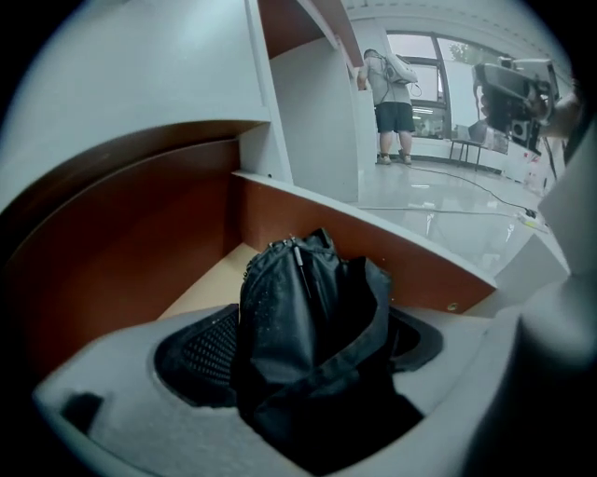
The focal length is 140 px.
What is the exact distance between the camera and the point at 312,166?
2.017ft

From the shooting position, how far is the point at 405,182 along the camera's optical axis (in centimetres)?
83.8

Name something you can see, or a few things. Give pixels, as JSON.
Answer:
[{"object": "drawer wall", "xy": [392, 256]}, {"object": "black bag", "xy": [303, 318]}, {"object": "person", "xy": [392, 94]}]

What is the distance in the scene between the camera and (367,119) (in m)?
1.068

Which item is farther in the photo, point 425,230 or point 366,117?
point 366,117

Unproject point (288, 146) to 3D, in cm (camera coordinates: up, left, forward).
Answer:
(43.3, 6.2, 60.0)

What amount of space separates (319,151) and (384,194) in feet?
1.362

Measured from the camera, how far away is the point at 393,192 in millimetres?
691

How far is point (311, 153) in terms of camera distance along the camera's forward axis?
58.2 centimetres

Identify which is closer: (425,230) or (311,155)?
(425,230)

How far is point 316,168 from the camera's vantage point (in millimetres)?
612

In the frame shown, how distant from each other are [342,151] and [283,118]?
316 mm

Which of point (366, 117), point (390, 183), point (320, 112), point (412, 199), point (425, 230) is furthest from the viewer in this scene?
point (366, 117)

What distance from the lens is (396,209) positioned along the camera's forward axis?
52.3 cm

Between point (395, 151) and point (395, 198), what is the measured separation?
1.775 meters

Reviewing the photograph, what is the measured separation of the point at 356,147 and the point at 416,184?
2.032 ft

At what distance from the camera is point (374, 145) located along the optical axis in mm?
1228

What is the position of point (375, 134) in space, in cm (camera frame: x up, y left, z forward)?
(105.5, -75.0, 115.2)
